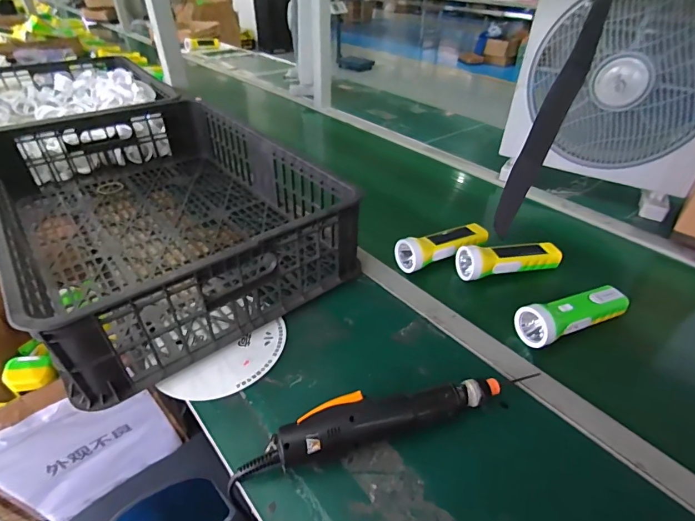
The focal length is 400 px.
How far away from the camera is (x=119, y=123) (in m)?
0.874

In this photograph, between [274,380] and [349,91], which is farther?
[349,91]

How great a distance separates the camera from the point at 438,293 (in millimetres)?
664

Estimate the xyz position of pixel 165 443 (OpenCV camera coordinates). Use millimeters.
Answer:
(-284, 288, 638)

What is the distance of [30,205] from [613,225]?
112.5 cm

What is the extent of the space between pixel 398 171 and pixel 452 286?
896 mm

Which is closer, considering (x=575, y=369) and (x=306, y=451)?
(x=306, y=451)

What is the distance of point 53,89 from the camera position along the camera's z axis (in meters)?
1.240

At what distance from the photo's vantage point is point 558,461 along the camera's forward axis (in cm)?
38.6

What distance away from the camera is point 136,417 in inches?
22.70

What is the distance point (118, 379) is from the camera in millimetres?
450

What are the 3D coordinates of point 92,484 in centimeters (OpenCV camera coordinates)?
(-36.7, 32.4, 59.3)

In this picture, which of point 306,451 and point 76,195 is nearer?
point 306,451

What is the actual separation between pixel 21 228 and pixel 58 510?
45.4 centimetres

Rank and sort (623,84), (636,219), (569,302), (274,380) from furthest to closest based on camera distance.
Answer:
(636,219), (623,84), (569,302), (274,380)

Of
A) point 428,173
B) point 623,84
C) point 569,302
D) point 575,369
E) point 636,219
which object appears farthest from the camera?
point 428,173

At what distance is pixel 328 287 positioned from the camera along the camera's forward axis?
59.5 centimetres

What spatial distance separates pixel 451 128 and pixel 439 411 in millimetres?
1070

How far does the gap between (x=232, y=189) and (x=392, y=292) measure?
1.451 ft

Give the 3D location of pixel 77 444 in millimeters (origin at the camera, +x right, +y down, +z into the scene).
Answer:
(-355, 243, 542)

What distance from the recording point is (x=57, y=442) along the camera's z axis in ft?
1.709

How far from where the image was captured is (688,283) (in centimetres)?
75.4

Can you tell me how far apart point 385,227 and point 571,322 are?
3.515 feet
